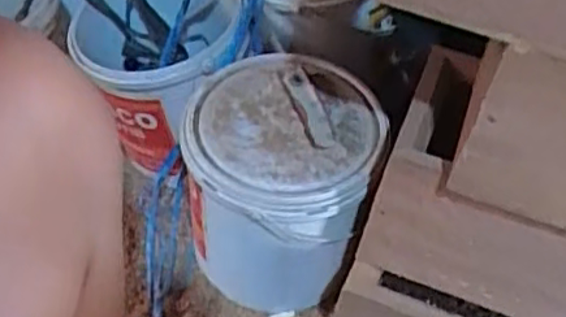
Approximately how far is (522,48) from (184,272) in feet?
1.395

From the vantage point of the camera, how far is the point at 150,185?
79.2cm

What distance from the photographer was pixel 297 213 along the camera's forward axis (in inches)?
23.03

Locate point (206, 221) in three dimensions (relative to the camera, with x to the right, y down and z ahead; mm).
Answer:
(-67, 55, 649)

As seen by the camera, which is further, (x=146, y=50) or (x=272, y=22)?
(x=146, y=50)

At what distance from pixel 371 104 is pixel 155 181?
269 millimetres

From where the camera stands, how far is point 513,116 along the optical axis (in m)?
0.440

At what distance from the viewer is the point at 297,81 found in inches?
24.96

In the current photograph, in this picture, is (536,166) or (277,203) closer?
(536,166)

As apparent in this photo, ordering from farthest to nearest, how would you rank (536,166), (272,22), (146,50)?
1. (146,50)
2. (272,22)
3. (536,166)

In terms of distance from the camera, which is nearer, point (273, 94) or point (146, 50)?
point (273, 94)

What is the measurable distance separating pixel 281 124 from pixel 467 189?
173 millimetres

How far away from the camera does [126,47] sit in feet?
2.634

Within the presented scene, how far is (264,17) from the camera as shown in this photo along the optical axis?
0.674m

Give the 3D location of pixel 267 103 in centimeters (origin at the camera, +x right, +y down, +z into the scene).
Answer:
(-1.3, -4.6, 62.5)

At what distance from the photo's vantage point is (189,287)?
2.355 ft

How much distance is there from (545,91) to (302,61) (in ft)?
0.850

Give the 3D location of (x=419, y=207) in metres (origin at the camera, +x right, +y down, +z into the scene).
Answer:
(0.097, 0.035, 0.535)

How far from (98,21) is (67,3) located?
3.5 cm

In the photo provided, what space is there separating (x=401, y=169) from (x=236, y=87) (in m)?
0.183

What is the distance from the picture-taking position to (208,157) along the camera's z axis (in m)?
0.598

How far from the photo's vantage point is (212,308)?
0.708 meters

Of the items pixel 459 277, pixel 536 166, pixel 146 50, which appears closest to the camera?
pixel 536 166
